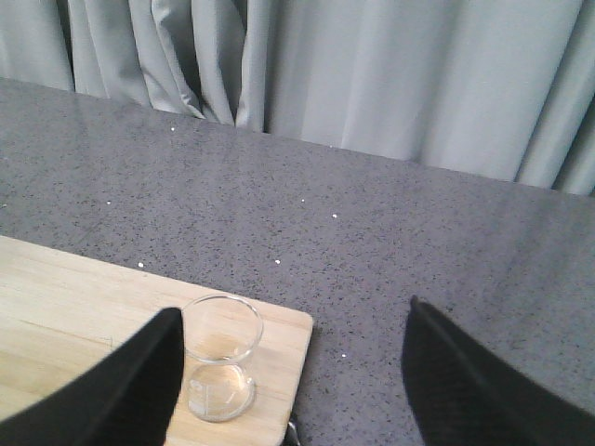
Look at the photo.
Measured in 3D, the distance from the spot at pixel (485, 289) to the spot at pixel (427, 423) is 14.0 inches.
Measured in 3D, the distance from the spot at pixel (461, 258) to the spot at pixel (303, 430) is 9.8 inches.
Relative to the camera, the spot at pixel (485, 289) sits at a depth of 16.7 inches.
In this photo, of the spot at pixel (303, 430) and the spot at pixel (249, 139), the more distant one is the spot at pixel (249, 139).
From where the picture was taken, the spot at pixel (381, 71) is about 22.2 inches away.
Out of the spot at pixel (461, 258) and the spot at pixel (388, 360), closest to the camera is the spot at pixel (388, 360).
From the lens, the spot at pixel (427, 423) is about 4.0 inches away.
The Euclidean distance from the spot at pixel (381, 71) to the spot at pixel (249, 139) measures 7.6 inches.
